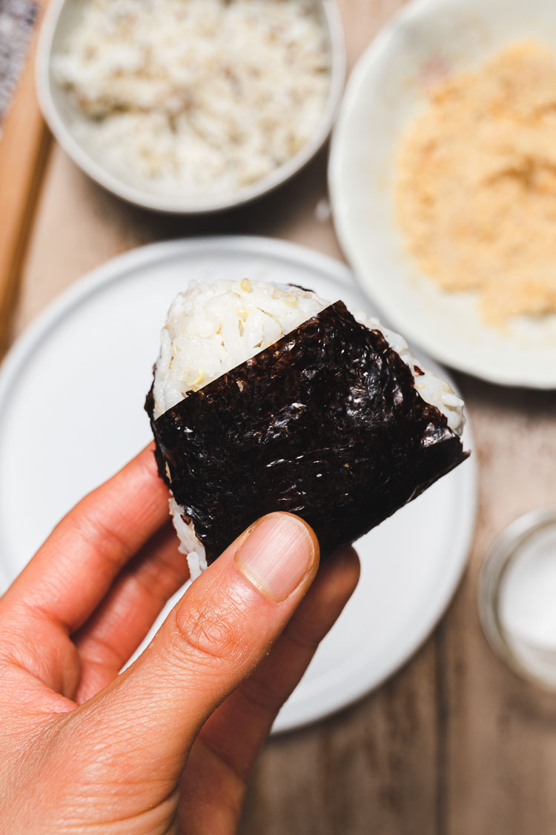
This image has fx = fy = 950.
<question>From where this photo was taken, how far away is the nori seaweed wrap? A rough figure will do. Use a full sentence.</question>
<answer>From the lens, the nori seaweed wrap is about 21 cm away.</answer>
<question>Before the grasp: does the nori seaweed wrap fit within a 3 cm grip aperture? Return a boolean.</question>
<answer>false</answer>
